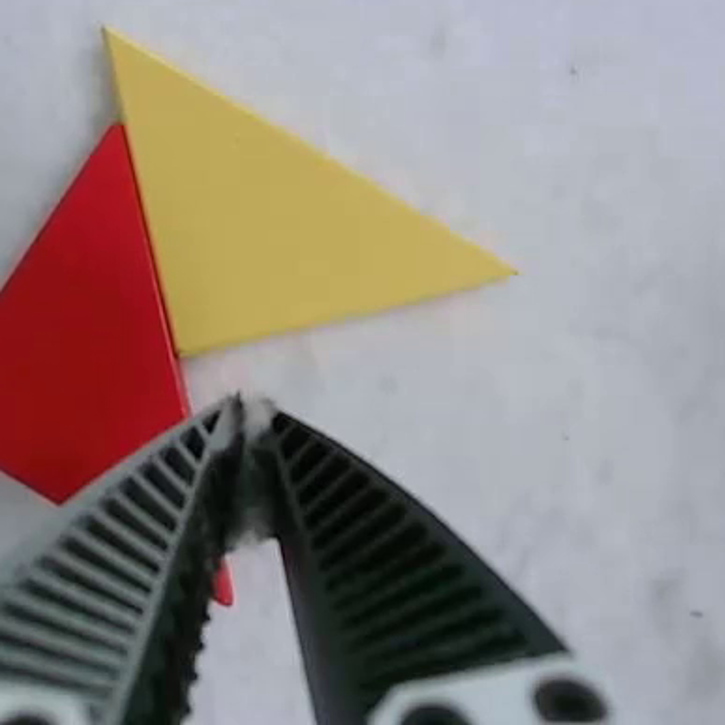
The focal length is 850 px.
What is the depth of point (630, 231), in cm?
15.9
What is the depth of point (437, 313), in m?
0.159
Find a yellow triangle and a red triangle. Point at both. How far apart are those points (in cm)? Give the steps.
Yellow triangle: at (280, 220), depth ≈ 15.7 cm
Red triangle: at (68, 349), depth ≈ 15.9 cm
Difference across the image ≈ 4.6 cm
Depth difference = 15.9 - 15.7 = 0.2 cm
Total distance = √(difference across the image² + depth difference²) = √(4.6² + 0.2²) = 4.6 cm
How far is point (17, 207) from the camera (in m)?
0.162
